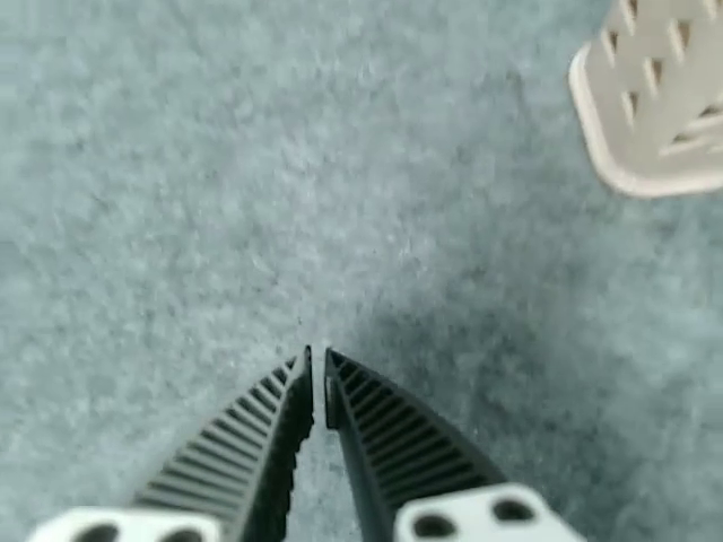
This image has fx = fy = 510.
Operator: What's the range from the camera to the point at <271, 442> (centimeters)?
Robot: 9 cm.
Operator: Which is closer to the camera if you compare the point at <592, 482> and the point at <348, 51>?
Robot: The point at <592, 482>, it seems.
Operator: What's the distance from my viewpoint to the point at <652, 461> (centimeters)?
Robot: Close to 16 cm.
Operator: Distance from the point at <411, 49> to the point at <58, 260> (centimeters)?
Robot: About 14 cm.
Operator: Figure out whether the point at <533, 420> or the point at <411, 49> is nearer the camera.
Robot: Closer: the point at <533, 420>
